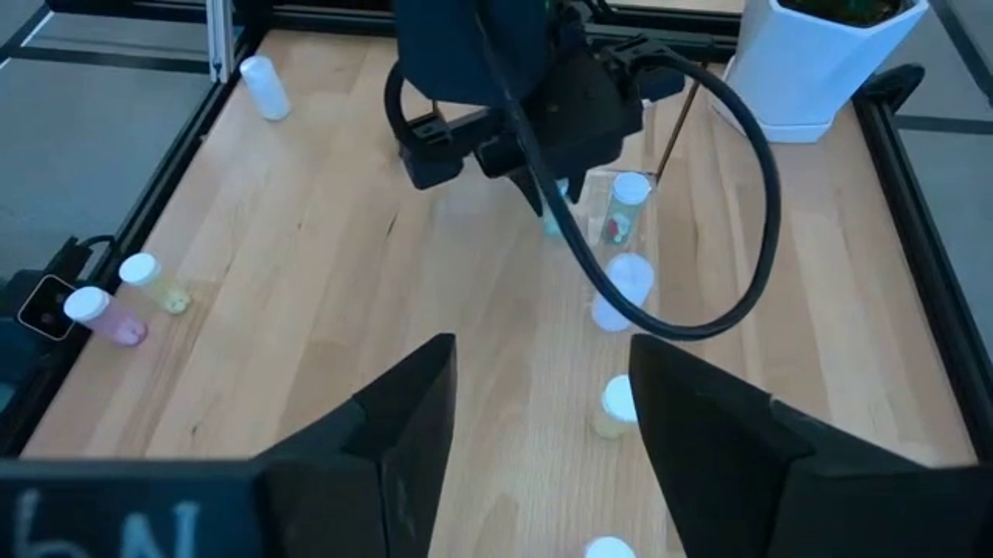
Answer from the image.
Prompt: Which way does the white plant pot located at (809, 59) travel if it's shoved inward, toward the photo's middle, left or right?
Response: Left.

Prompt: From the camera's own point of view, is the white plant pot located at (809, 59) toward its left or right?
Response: Right.

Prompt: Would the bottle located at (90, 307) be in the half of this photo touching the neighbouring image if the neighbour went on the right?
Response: No.

